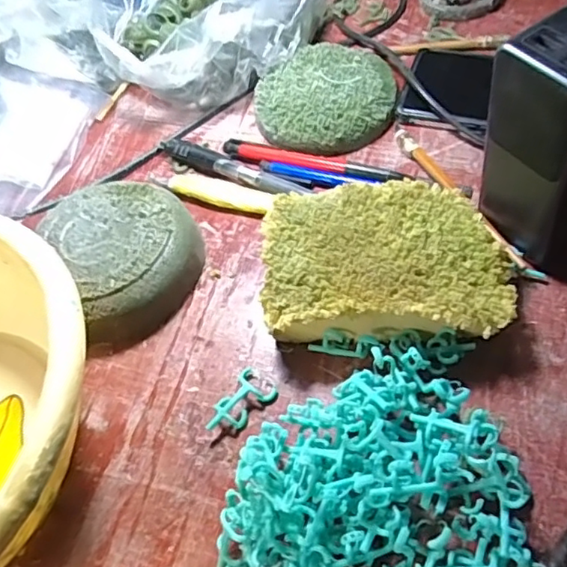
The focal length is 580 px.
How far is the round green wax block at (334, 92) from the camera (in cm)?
43.6
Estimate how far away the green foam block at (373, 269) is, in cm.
33.4
